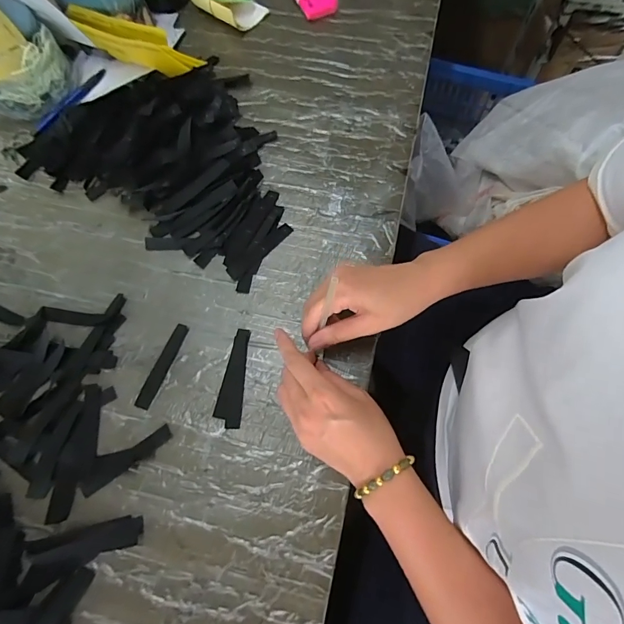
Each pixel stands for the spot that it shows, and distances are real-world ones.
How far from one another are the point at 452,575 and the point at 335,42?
645 mm

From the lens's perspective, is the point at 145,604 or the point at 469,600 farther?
the point at 145,604

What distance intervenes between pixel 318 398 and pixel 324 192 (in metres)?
0.261

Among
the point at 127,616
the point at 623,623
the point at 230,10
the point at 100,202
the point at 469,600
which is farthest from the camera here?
the point at 230,10

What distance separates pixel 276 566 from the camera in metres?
0.344

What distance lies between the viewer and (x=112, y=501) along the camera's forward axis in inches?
14.65

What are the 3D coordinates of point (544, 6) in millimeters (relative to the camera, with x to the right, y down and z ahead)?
(741, -974, 1151)

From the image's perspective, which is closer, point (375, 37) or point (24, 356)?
point (24, 356)

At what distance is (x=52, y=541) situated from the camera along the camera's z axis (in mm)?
361

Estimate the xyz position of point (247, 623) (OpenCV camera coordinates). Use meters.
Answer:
(-0.053, 0.257, 0.334)

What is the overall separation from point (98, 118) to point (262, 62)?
0.236 metres

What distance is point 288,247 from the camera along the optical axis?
44.3 centimetres

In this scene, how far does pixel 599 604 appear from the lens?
15.8cm

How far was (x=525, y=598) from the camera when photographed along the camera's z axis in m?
0.194

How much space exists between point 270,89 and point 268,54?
7.1 centimetres

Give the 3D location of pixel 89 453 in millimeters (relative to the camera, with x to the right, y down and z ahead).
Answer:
(-216, 136, 387)

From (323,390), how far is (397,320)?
0.092 meters

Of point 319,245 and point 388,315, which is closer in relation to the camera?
point 388,315

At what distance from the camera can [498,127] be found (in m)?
0.670

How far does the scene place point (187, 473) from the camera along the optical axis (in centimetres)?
37.6

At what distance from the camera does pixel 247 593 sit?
342mm

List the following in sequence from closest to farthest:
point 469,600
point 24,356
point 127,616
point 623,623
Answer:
point 623,623
point 469,600
point 127,616
point 24,356

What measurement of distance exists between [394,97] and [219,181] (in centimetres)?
26.0
